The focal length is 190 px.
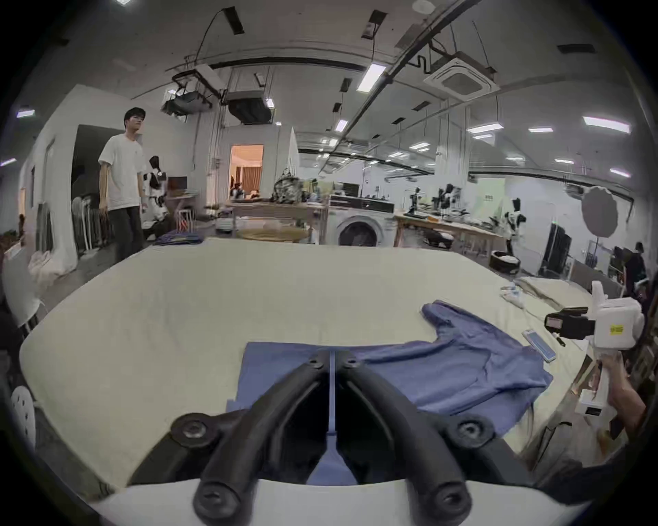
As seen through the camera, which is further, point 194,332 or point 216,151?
point 216,151

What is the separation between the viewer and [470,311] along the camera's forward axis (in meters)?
0.54

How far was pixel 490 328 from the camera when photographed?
0.43 meters

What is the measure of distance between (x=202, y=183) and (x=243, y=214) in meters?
4.91

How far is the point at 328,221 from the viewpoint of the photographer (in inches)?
63.44

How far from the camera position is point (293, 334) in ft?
1.32

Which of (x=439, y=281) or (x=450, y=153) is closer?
(x=439, y=281)

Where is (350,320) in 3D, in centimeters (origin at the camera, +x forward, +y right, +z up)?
(47.6, 5.3, -14.3)

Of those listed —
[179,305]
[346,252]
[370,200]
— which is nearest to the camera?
[179,305]

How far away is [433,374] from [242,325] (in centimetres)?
42.0

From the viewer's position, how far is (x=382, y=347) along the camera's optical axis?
38.3cm

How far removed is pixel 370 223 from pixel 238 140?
20.369ft

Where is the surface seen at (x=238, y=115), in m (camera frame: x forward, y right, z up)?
(4.198, -2.664, 4.334)

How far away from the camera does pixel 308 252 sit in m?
0.97

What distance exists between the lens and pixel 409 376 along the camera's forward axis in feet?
1.02

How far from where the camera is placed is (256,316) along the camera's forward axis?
44.0cm

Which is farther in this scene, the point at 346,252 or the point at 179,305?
the point at 346,252

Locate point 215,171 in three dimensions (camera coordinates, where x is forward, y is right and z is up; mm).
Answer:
(5198, -3705, 2995)

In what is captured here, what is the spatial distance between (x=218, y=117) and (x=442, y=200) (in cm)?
704.3

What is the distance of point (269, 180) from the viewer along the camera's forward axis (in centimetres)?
585.6

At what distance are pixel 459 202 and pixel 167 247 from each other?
7.79 m

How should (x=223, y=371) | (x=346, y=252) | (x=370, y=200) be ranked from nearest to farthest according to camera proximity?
(x=223, y=371) → (x=346, y=252) → (x=370, y=200)

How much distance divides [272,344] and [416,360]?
0.987 feet
